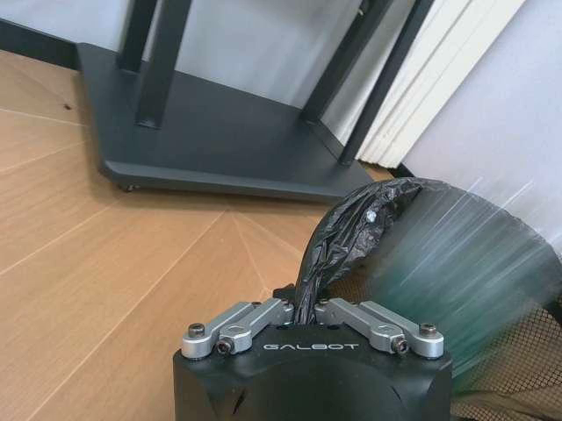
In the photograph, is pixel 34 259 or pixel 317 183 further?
pixel 317 183

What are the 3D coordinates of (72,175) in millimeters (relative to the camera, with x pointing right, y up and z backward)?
(-339, 62, -556)

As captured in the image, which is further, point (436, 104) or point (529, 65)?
point (436, 104)

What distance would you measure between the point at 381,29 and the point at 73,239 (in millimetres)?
908

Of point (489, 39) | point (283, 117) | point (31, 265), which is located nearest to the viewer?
point (31, 265)

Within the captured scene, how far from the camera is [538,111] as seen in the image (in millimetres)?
991

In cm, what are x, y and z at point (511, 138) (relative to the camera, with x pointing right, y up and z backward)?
(69.9, 23.1, -104.4)

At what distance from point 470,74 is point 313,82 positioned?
530 millimetres

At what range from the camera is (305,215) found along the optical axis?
32.02 inches

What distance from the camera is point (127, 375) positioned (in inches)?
14.89

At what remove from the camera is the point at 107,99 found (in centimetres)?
60.9

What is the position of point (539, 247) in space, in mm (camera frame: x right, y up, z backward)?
(179, -24, -238)

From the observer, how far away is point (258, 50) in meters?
0.950

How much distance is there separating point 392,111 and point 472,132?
0.273 meters

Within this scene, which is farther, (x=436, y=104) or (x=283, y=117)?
(x=436, y=104)

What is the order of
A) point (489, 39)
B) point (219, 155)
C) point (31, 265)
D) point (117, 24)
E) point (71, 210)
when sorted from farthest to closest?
point (489, 39) → point (117, 24) → point (219, 155) → point (71, 210) → point (31, 265)

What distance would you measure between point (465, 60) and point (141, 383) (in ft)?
4.096

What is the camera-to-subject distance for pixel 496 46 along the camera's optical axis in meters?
1.077

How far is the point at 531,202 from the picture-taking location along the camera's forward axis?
0.999m

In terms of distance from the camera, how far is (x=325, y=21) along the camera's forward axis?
0.972 meters

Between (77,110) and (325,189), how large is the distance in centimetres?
53.7

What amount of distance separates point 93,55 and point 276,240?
534 millimetres

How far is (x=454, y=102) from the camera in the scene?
3.859 feet
